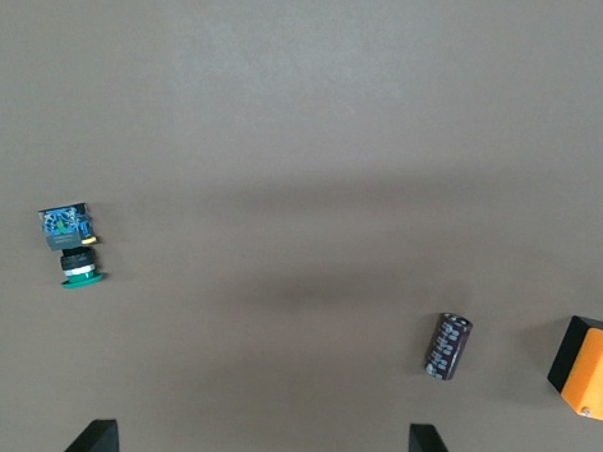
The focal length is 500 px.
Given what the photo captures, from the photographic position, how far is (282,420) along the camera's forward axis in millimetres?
530

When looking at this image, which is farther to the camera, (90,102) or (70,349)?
(70,349)

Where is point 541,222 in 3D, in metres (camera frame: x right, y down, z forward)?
(0.231, -0.003, 0.475)

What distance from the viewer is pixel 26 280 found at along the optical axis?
50.3 centimetres

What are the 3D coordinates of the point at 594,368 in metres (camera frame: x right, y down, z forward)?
(0.268, 0.130, 0.441)

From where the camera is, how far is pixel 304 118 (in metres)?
0.460

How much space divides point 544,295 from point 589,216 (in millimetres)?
87

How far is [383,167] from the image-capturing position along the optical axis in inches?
18.43

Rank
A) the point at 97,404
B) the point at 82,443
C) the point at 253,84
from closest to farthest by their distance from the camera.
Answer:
the point at 82,443 < the point at 253,84 < the point at 97,404

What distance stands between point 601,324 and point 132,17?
530 millimetres

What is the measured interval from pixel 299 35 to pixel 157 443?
453mm

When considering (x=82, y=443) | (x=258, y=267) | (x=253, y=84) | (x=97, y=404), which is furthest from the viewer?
(x=97, y=404)

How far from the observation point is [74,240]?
0.464m

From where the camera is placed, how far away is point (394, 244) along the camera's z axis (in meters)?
0.484

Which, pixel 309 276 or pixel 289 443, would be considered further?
pixel 289 443

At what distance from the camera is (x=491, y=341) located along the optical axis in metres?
0.503

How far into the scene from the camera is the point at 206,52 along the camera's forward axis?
45.1cm

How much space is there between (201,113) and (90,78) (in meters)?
0.106

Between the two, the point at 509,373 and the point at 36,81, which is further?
the point at 509,373

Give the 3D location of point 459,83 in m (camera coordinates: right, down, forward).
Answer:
(0.142, -0.127, 0.450)

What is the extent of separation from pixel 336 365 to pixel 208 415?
6.01 inches

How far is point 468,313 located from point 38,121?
0.457 meters

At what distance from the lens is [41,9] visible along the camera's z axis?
1.467 feet
